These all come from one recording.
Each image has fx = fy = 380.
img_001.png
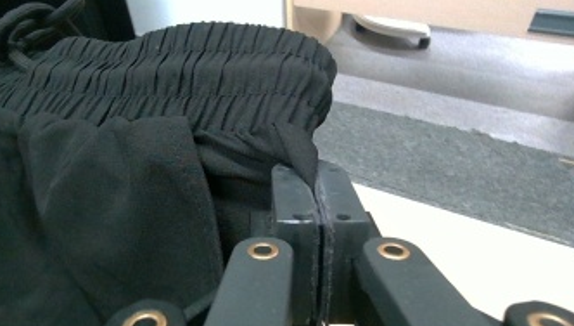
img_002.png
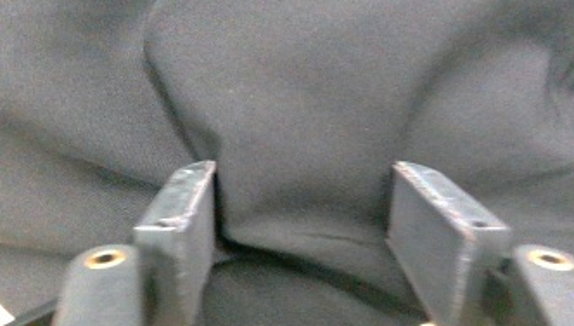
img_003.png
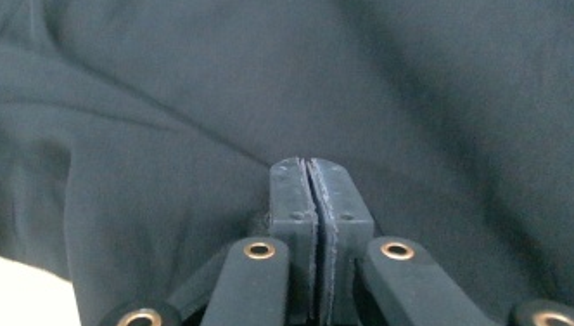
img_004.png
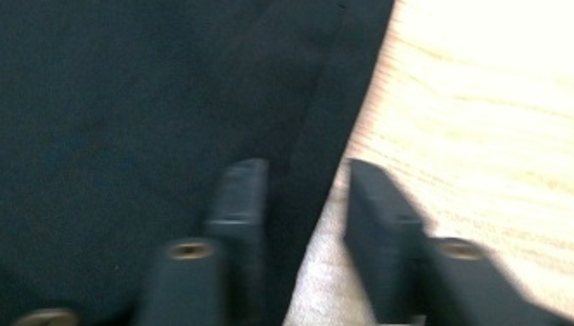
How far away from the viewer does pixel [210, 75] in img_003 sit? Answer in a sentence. Measured from the camera, pixel [210, 75] in img_003 is 14.8 cm away.
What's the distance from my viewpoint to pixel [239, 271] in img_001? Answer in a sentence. The range from the camera to pixel [239, 271] in img_001 is 6.6 cm.
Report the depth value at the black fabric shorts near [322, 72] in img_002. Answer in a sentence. The depth of the black fabric shorts near [322, 72] in img_002 is 11.9 cm.
